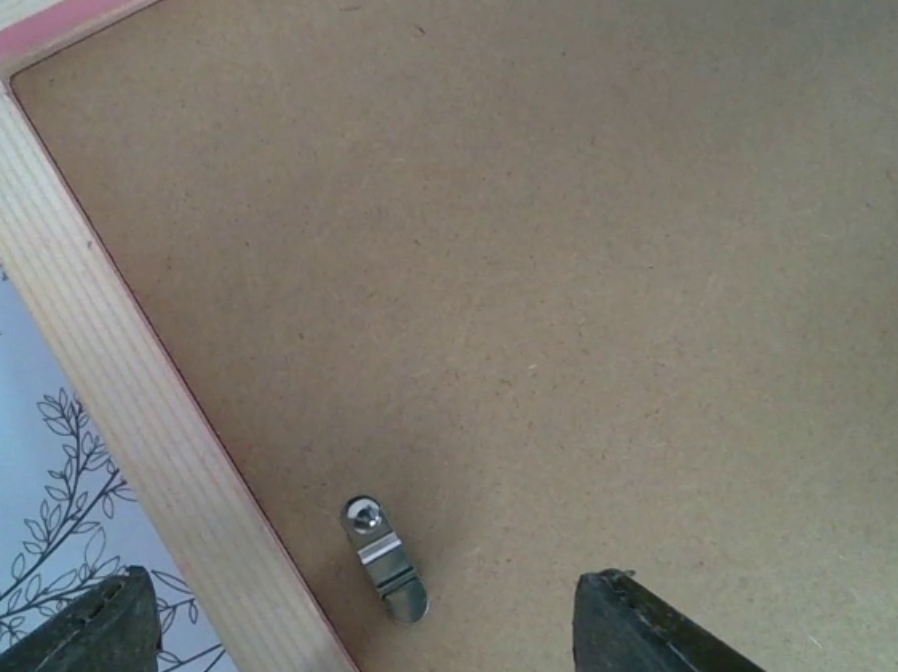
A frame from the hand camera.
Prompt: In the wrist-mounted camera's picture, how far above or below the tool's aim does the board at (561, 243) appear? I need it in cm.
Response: up by 3.4 cm

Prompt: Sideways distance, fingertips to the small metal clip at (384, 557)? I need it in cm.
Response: right by 0.4 cm

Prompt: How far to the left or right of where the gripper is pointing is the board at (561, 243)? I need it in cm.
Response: right by 3.9 cm

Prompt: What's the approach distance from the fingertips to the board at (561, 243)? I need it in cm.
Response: 6.4 cm

